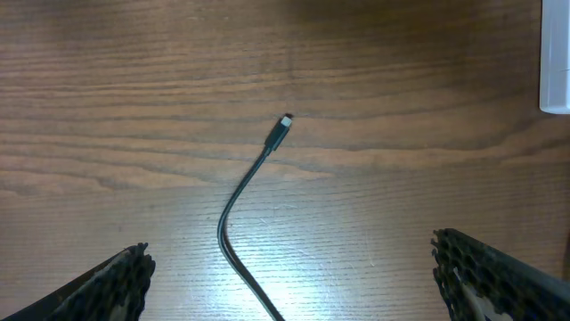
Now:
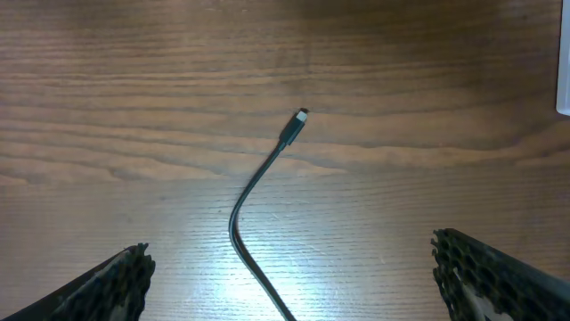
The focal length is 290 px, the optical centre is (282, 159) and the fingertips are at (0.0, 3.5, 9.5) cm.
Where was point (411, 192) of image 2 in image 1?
[398, 193]
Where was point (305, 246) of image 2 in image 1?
[294, 250]
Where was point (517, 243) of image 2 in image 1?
[505, 242]
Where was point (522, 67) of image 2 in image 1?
[504, 66]
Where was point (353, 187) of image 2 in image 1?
[339, 191]
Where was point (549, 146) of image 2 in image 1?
[534, 144]
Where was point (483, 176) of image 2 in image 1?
[469, 176]
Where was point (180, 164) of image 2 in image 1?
[168, 172]
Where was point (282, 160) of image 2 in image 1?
[268, 166]
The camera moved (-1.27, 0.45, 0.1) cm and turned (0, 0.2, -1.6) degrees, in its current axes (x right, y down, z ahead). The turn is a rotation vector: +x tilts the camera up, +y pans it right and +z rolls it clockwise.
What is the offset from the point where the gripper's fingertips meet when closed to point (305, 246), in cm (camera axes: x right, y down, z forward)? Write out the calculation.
Match in image 1: (294, 250)
Lens distortion: small
With the camera's turn undone = (294, 250) rotated by (0, -0.2, 1.6) degrees = (290, 250)
Shift in x = 290 − 305 = -15 px
Pixels from centre = 290 − 282 = 8 px
Depth = (focal length × move right − pixels from centre × move ahead) / shift = (290 × (-1.27) − 8 × 0.1) / (-15) = (-368.3 − 0.8) / (-15) = -369.1 / (-15) = 24.6 cm
Right of the camera = (x − centre x) × depth / focal length = (305 − 282) × 24.6 / 290 = 2.0 cm
Down from the camera = (y − centre y) × depth / focal length = (246 − 159) × 24.6 / 290 = 7.4 cm
From the fingertips = (right, down, depth) − fingertips = (2.0, 7.4, 24.6) − (0.0, 3.5, 9.5) = (2.0, 3.9, 15.1) cm
Between the fingers? no
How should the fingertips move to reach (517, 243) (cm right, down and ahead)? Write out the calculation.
Match in image 1: (505, 242)
Lens distortion: small
With the camera's turn undone = (505, 242) rotated by (0, -0.2, 1.6) degrees = (501, 248)
Shift in x = 501 − 517 = -16 px
Pixels from centre = 501 − 282 = 219 px
Depth = (focal length × move right − pixels from centre × move ahead) / shift = (290 × (-1.27) − 219 × 0.1) / (-16) = (-368.3 − 21.9) / (-16) = -390.2 / (-16) = 24.4 cm
Right of the camera ≈ 20.0 cm
Down from the camera ≈ 7.2 cm
From the fingertips = (right, down, depth) − fingertips = (20.0, 7.2, 24.4) − (0.0, 3.5, 9.5) = (20.0, 3.7, 14.9) cm
Between the fingers? no
